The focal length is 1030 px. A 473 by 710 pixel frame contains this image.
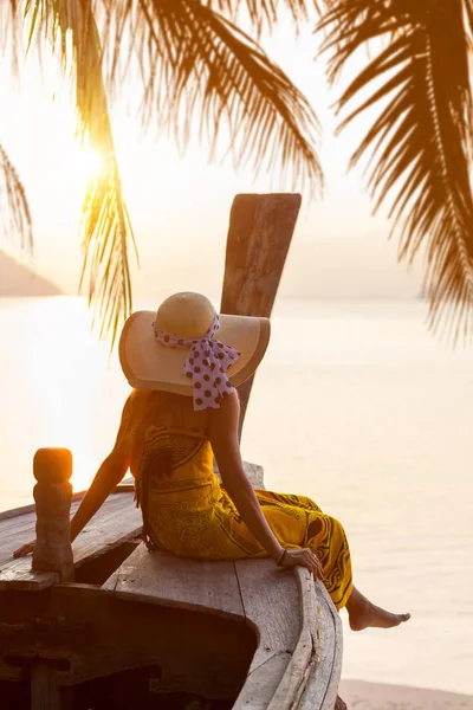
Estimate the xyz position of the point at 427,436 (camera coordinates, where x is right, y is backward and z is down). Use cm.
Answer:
(600, -3250, 255)

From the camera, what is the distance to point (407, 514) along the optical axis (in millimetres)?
19625

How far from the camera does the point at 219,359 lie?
3725 millimetres

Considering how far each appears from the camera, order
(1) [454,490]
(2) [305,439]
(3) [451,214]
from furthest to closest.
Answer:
1. (2) [305,439]
2. (1) [454,490]
3. (3) [451,214]

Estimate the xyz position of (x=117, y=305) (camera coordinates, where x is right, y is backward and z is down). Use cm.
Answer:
(-72, -624, -30)

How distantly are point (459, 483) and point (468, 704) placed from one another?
13584mm

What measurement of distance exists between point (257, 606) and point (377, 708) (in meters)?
7.20

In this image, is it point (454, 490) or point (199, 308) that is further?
point (454, 490)

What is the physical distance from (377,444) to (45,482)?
1085 inches

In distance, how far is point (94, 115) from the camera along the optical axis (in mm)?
6250

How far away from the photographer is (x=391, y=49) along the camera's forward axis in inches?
231

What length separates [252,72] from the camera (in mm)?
6891

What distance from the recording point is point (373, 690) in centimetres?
1063

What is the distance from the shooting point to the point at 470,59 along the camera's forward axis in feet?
19.4

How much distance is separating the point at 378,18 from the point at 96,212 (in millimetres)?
2029

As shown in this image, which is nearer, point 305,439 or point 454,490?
point 454,490

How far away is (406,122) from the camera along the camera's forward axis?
225 inches

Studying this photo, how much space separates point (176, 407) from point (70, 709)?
3.86 feet

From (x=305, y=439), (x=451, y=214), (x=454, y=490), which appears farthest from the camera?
(x=305, y=439)

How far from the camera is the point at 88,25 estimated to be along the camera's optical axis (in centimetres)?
605

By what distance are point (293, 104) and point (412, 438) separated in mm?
25866

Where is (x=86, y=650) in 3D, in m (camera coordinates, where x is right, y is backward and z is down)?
(-0.52, -3.61, 1.03)

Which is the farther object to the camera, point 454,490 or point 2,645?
point 454,490
